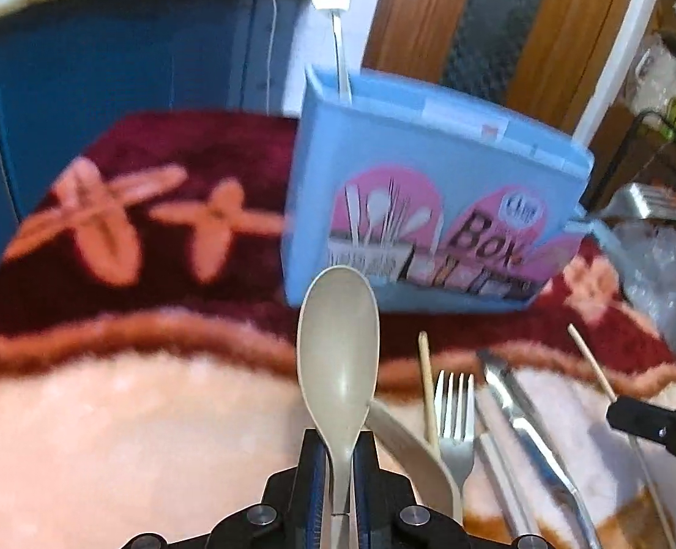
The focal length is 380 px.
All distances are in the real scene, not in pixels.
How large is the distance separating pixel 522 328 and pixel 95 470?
0.853 feet

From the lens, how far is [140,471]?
4.81 inches

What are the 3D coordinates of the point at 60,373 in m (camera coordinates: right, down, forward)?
(-0.138, 0.042, 0.145)

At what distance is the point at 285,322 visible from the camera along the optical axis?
7.80 inches

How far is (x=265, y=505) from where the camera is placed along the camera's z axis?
0.240 feet

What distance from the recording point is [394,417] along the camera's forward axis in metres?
0.16

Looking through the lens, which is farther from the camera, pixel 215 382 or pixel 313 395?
pixel 215 382

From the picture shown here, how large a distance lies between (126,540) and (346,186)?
0.558 feet

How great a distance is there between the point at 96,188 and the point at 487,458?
336mm

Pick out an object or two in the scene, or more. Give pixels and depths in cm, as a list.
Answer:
- fleecy table cover [106,445]: 12.6 cm

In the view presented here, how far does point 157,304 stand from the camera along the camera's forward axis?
19.0 centimetres

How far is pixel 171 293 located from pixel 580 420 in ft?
0.84

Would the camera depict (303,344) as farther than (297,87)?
No

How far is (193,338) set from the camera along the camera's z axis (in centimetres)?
17.8

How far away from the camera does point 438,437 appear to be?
0.530 ft

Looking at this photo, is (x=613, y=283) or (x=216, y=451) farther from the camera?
(x=613, y=283)

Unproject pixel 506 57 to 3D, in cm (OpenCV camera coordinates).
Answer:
(60.2, -83.4, 112.9)

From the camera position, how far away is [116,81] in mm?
587
